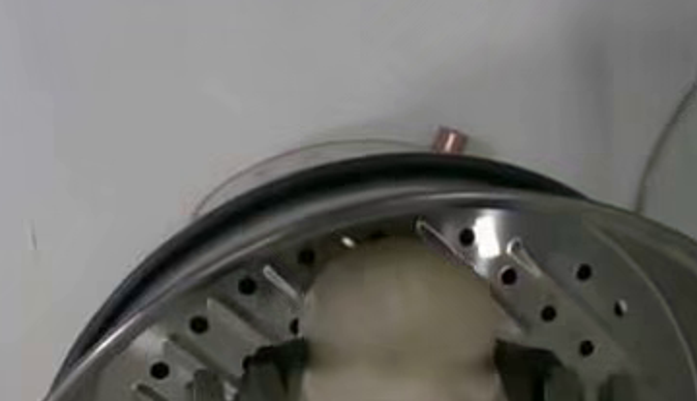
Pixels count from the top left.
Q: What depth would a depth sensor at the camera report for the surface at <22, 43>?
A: 349 mm
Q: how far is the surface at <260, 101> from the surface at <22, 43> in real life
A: 130 mm
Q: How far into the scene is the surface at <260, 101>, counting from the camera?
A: 373 mm
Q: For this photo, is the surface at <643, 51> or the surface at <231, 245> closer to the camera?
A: the surface at <231, 245>
